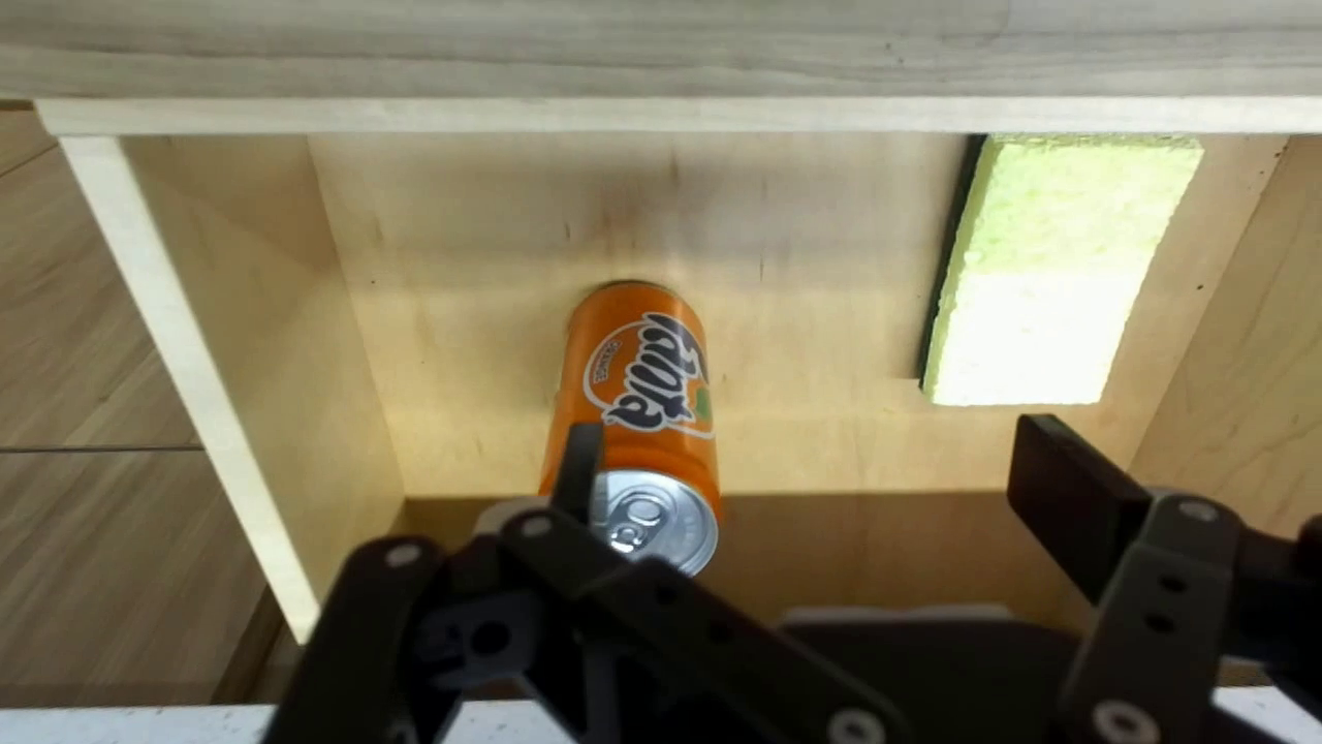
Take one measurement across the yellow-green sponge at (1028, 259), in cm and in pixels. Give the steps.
Physical span ≈ 7.1 cm
Opposite edges: (955, 238), (1138, 292)
Span in the image = √((1138 - 955)² + (292 - 238)²) = 191 px
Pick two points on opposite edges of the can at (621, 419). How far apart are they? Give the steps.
Physical span ≈ 5.2 cm
Opposite edges: (556, 408), (714, 437)
Span in the image = √((714 - 556)² + (437 - 408)²) = 161 px
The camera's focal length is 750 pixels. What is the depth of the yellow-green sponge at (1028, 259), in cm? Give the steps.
Distance from the camera = focal length · physical span / span in the image = 750 · 7.1 / 191 = 27.9 cm
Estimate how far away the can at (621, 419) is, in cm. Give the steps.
Distance from the camera = focal length · physical span / span in the image = 750 · 5.2 / 161 = 24.2 cm
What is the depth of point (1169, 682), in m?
0.073
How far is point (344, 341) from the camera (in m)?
0.289
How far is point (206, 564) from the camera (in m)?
0.335
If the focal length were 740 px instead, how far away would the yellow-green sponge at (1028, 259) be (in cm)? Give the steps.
Distance from the camera = focal length · physical span / span in the image = 740 · 7.1 / 191 = 27.5 cm
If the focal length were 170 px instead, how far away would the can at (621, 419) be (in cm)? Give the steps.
Distance from the camera = focal length · physical span / span in the image = 170 · 5.2 / 161 = 5.5 cm
